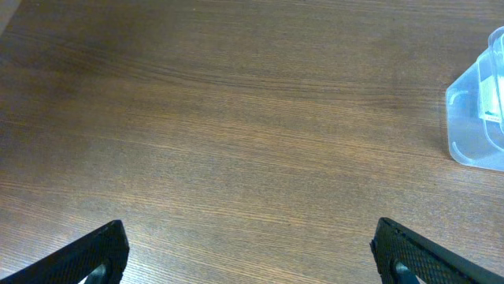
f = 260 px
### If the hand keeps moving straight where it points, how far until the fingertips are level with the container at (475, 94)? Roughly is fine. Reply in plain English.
The approach depth from the fingertips to the container at (475, 94) is about 9 in.

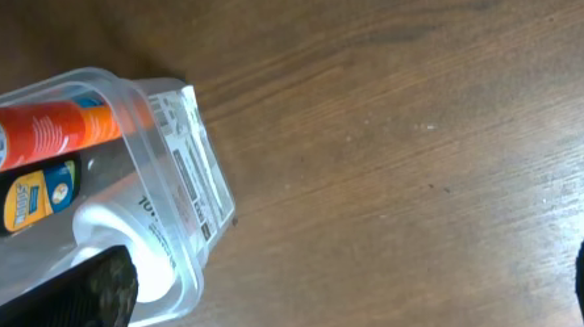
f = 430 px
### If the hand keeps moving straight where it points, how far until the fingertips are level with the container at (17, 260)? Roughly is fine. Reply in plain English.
The approach depth from the fingertips to the container at (17, 260) is about 7 in.

